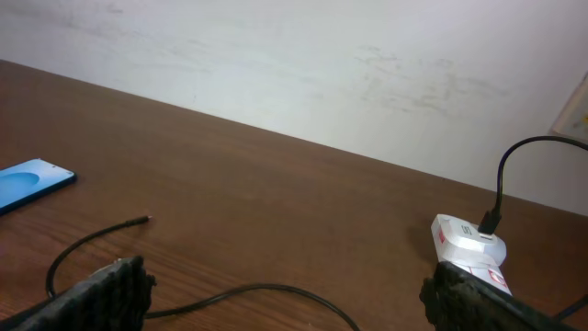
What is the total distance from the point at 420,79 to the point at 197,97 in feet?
1.497

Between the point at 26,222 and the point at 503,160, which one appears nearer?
the point at 26,222

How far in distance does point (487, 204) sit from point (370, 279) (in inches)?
13.49

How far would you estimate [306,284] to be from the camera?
1.011 feet

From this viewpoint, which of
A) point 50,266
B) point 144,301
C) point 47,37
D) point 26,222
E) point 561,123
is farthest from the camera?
point 47,37

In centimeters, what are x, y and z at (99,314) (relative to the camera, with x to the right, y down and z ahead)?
(-4.7, 3.7, 7.3)

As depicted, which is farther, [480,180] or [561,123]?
[480,180]

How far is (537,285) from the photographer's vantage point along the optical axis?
0.370 m

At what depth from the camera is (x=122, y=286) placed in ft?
0.264

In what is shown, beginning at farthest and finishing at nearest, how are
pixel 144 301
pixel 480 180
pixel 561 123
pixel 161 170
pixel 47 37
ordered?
pixel 47 37, pixel 480 180, pixel 561 123, pixel 161 170, pixel 144 301

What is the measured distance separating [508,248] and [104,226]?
21.02 inches

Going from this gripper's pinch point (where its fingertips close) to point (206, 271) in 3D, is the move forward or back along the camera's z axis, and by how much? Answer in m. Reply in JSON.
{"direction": "forward", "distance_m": 0.205}

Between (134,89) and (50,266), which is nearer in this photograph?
(50,266)

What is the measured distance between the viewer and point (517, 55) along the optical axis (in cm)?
48.7

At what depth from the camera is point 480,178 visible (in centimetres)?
58.7

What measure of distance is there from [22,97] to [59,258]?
472 millimetres

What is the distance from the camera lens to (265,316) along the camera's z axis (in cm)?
26.8

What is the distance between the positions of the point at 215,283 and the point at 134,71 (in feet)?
1.879

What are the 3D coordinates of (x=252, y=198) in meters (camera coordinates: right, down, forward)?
(-0.056, 0.048, 0.423)

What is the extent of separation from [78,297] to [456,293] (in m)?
0.094

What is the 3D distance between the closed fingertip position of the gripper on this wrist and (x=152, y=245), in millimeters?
272

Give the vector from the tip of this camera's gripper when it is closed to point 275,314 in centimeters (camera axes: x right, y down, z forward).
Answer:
(-1.5, 10.3, 17.7)

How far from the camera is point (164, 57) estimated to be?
0.637 metres

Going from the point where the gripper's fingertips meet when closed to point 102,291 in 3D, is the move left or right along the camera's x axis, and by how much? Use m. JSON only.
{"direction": "left", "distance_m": 0.046}

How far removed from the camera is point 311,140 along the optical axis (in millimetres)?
637

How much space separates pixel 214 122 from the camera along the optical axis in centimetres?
63.8

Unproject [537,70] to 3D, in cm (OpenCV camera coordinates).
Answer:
(40.6, -15.6, 48.8)
